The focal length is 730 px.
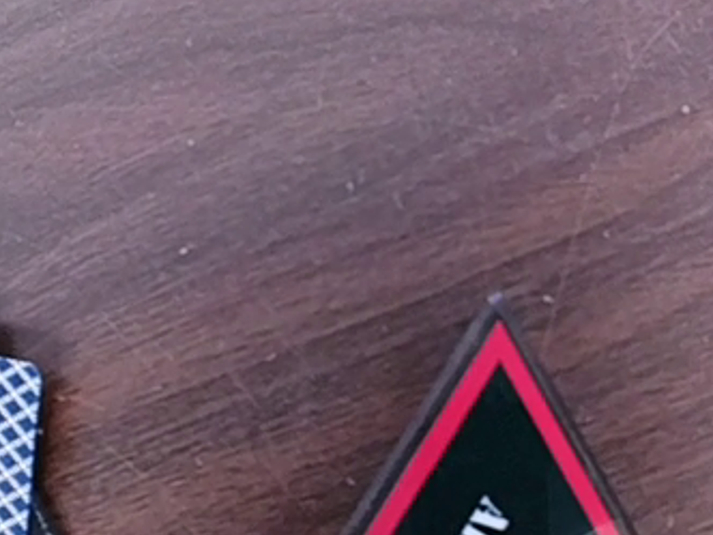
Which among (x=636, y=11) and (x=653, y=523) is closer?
(x=653, y=523)

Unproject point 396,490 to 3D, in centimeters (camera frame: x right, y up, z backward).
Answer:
(0.5, -2.8, -9.0)

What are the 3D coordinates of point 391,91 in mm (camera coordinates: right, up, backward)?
(5, 29, -117)

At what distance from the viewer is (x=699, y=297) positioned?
10.0 centimetres

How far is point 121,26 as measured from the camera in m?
0.131

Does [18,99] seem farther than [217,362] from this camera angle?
Yes

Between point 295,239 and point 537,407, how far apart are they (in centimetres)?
4.5

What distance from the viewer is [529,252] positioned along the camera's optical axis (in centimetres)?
10.6

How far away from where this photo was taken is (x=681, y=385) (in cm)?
9.7

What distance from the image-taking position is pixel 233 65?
123 millimetres

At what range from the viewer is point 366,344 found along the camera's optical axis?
4.20 inches

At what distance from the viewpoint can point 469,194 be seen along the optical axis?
11.0cm

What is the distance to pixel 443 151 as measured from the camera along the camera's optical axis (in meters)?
0.113

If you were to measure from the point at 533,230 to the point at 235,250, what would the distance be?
46 mm

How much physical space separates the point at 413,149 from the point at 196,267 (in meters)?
0.039

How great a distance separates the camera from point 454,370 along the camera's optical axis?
0.314ft

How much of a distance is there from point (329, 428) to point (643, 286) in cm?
5.1

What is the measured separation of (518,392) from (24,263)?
0.283 feet

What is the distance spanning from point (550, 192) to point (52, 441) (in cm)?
8.9

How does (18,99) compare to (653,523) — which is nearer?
(653,523)

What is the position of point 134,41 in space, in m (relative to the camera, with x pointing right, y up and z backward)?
(-0.042, 0.042, -0.129)
